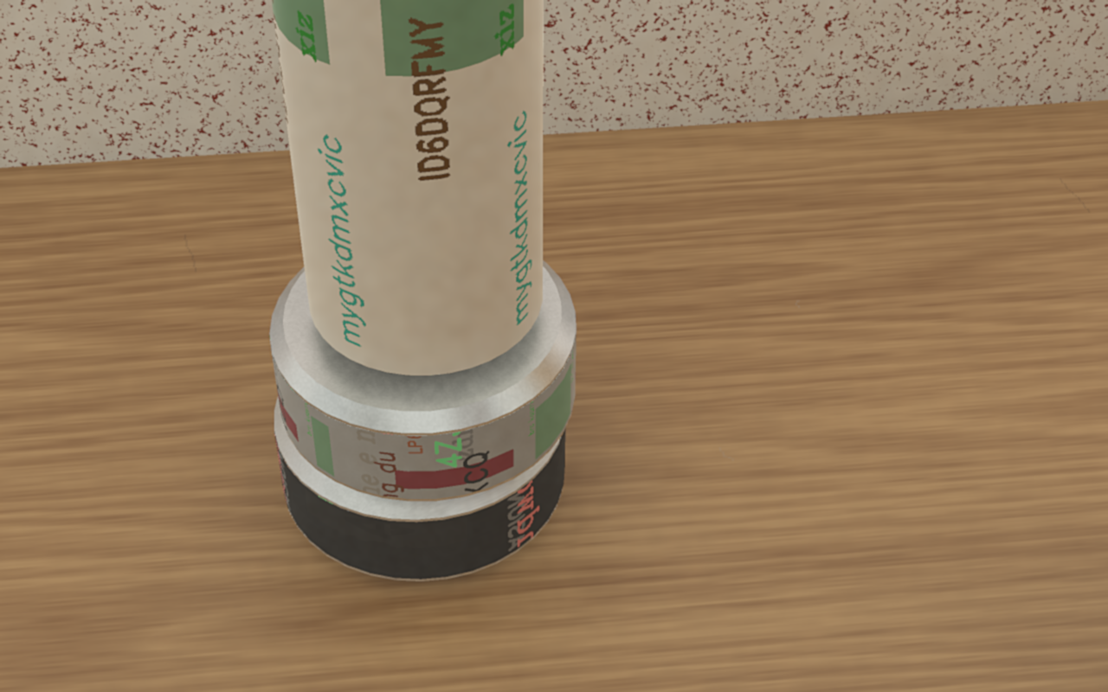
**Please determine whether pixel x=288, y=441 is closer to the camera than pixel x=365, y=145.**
no

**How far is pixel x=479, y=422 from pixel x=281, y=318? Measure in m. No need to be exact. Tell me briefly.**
It comes to 0.07 m.

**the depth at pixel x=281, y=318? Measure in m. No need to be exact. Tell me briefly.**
It's 0.49 m away.

